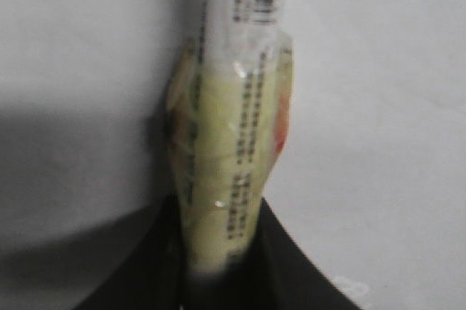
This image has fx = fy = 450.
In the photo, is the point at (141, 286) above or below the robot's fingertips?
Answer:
Below.
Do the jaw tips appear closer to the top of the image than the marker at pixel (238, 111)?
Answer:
No.
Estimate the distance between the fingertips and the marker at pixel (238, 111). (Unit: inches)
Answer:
Roughly 2.0 inches.
